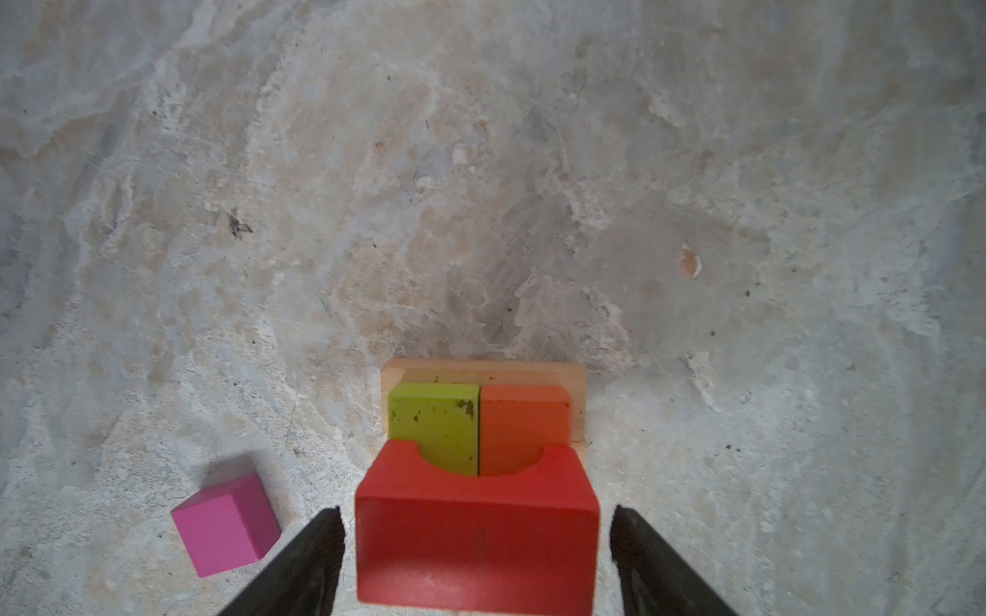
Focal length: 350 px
Which side of the red arch near (475, 533) is the midpoint between the magenta cube near (226, 525) and the red arch near (475, 533), left or right?
1) left
2) right
Answer: 1
Which piece, left or right, would the magenta cube near (226, 525) land in if the picture were sliced top to bottom at a point between the magenta cube near (226, 525) and the orange block near (525, 426)?
1) left
2) right
Answer: 1
If pixels are streamed from the bottom row upward, does the magenta cube near (226, 525) arrive before the green block near (434, 426)?
1) no
2) yes
Answer: 2
